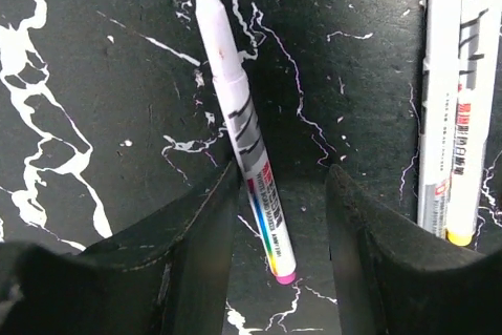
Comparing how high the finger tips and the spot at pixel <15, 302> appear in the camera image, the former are higher.
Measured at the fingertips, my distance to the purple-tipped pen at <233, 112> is 3 centimeters.
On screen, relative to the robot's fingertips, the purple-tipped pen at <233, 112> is higher.
